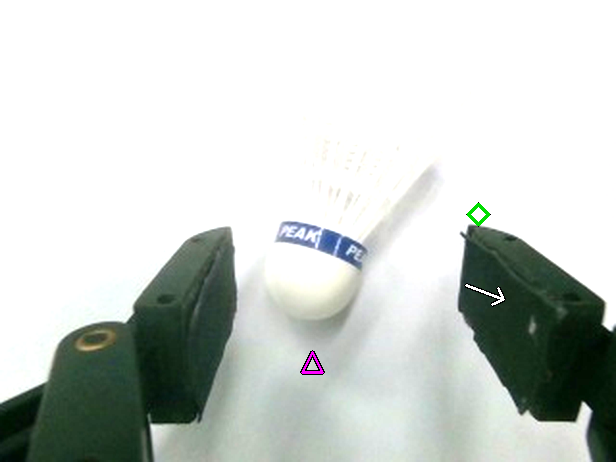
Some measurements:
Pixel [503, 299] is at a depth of 3.2 inches.
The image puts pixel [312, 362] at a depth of 4.7 inches.
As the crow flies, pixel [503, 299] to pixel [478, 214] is 3.1 inches.
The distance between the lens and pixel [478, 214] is 6.1 inches.
